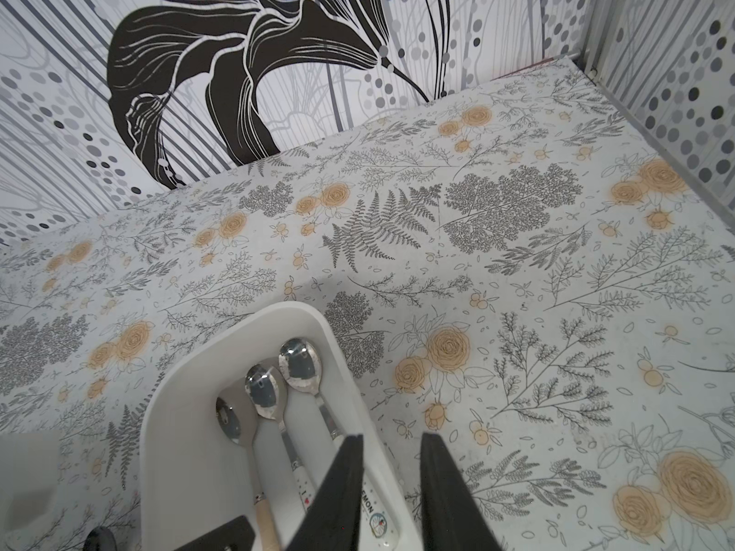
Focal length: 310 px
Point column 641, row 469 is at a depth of 0.20 m.
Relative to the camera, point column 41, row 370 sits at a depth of 0.40 m.
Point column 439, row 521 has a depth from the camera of 0.06 m.
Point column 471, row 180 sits 0.36 m from the camera.
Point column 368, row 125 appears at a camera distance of 0.45 m.
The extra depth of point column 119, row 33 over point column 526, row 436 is 0.14 m.
